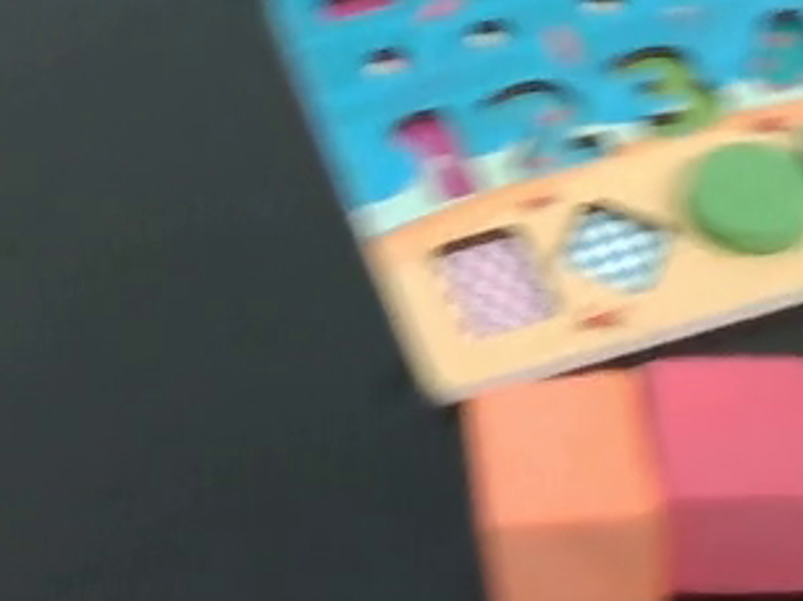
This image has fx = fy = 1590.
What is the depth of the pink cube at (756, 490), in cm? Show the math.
True span ≈ 4.8 cm
Edges: (739, 358), (770, 592)
Apparent span = √((770 - 739)² + (592 - 358)²) = 236 px
Distance = focal length · true span / apparent span = 1590 · 4.8 / 236 = 32.3 cm
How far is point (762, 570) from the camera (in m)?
0.330
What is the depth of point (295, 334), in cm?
40.4
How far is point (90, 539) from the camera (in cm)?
36.2
